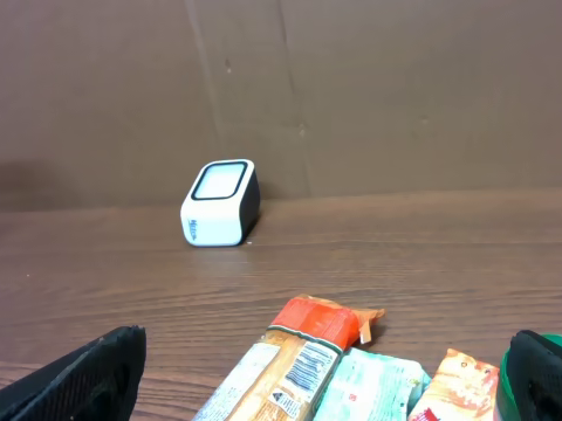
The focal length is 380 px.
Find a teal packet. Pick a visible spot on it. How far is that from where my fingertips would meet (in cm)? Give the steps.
Where the fingertips would meet: at (327, 348), depth ≈ 9.5 cm
Teal packet: at (376, 386), depth ≈ 26.9 cm
Forward = object depth - fingertip depth = 26.9 - 9.5 = 17.4 cm
Right of the fingertips ≈ 3.5 cm
Down from the fingertips ≈ 9.2 cm
Distance = √(forward² + right² + down²) = √(17.4² + 3.5² + 9.2²) = 20.0 cm
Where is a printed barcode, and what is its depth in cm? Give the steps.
Position in the image: (316, 357)
Opposite edges: (299, 387), (322, 346)
Size in pixels = √((322 - 299)² + (387 - 346)²) = 47 px
True size ≈ 3.6 cm
Depth = focal length × true size / size in pixels = 380 × 3.6 / 47 = 29.1 cm
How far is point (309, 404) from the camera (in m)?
0.262
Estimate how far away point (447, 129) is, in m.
0.567
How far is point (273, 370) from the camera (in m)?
0.281
